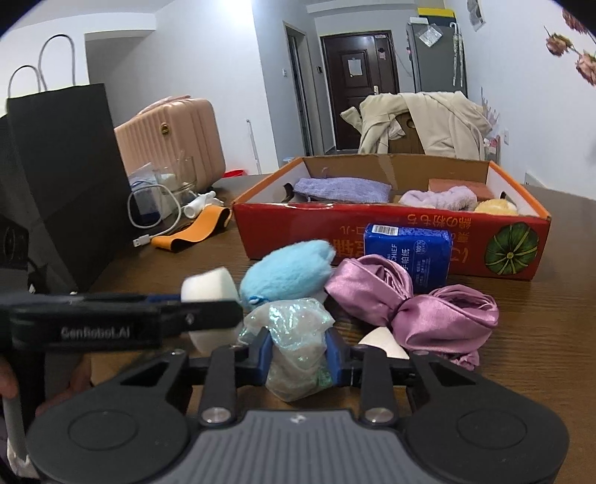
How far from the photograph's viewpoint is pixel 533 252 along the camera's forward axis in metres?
0.194

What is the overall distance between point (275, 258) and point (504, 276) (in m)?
0.223

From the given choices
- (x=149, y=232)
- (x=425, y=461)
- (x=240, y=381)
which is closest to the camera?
(x=425, y=461)

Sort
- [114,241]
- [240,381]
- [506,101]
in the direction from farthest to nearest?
[506,101] → [114,241] → [240,381]

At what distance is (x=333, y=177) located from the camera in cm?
45.2

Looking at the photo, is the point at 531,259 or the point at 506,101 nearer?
the point at 531,259

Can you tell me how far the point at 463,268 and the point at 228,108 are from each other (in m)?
2.981

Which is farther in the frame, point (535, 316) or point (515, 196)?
point (515, 196)

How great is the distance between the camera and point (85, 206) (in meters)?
0.341

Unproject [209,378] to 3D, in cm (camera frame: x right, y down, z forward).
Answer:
(-2.6, 3.2, 7.4)

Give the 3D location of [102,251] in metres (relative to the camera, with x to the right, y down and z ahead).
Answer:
(-0.333, -0.031, 0.384)

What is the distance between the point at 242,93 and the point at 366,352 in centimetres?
297.5

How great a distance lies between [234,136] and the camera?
2.685 metres

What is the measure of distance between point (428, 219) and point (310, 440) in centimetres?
21.7

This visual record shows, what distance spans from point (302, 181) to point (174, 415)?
409mm

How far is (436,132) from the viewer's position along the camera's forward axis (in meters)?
0.859

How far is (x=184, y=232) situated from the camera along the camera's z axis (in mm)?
421

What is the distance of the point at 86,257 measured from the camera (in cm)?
33.8

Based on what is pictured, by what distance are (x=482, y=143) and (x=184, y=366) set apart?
1.128 metres

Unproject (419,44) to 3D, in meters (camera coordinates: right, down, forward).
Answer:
(1.188, -2.217, 1.860)

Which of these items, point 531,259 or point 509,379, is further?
point 531,259

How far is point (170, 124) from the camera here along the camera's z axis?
0.481 m

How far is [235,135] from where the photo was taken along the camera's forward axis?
8.810ft
